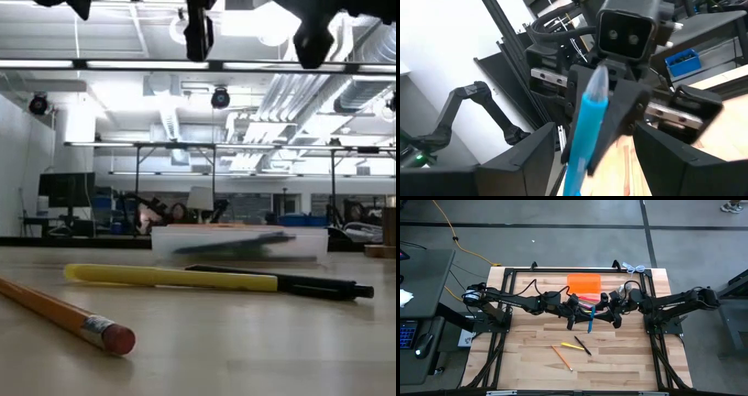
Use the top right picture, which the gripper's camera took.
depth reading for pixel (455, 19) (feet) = 9
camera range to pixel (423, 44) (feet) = 9
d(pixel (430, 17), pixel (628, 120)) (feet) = 12
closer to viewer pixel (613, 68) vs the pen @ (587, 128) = pen @ (587, 128)
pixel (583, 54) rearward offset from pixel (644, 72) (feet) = 11
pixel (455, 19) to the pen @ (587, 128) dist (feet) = 11
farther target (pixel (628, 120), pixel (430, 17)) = pixel (430, 17)
